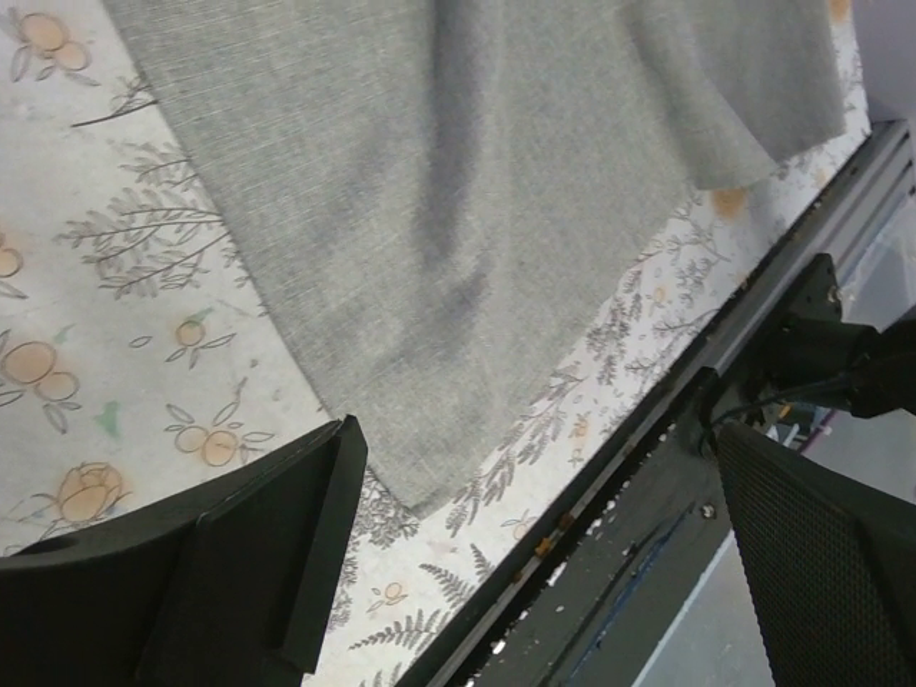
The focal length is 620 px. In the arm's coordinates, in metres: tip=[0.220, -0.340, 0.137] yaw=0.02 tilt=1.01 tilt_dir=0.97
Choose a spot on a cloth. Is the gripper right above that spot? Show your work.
Cloth: pixel (447, 149)
Going straight down, the gripper lands at: (325, 372)
Gap right in the picture ≈ 0.056 m
Gap up in the picture ≈ 0.092 m
Picture right, in the arm's axes = (cos(yaw), sin(yaw)) = (cos(0.02), sin(0.02)) = (1.000, 0.020)
Picture up, in the arm's axes = (-sin(yaw), cos(yaw)) = (-0.020, 1.000)
Move = gap right × picture right + gap up × picture up = 0.056 × (1.000, 0.020) + 0.092 × (-0.020, 1.000) = (0.054, 0.093) m
New position = tip + move = (0.220, -0.340) + (0.054, 0.093) = (0.274, -0.247) m
Length of the move = √(0.054² + 0.093²) = 0.108 m
Lined up (within 0.02 m)? 0.108 ≥ 0.02, so no
